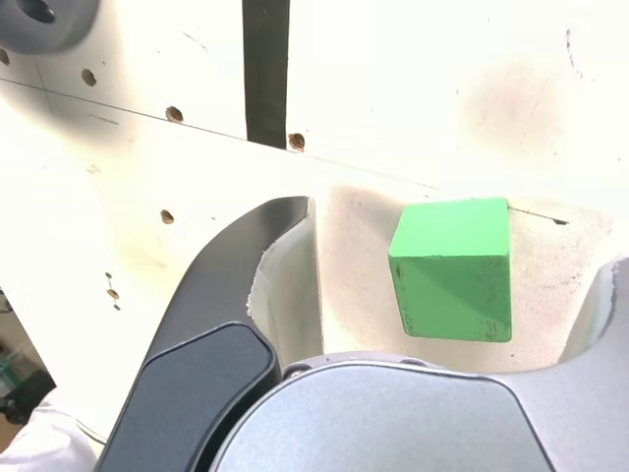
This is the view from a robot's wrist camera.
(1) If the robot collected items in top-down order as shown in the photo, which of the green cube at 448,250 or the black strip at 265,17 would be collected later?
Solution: The green cube
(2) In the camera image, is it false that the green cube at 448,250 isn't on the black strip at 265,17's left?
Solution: No
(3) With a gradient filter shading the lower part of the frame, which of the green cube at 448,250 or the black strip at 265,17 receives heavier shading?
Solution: The green cube
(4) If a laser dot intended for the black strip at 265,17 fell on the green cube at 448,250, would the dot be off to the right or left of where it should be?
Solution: Right
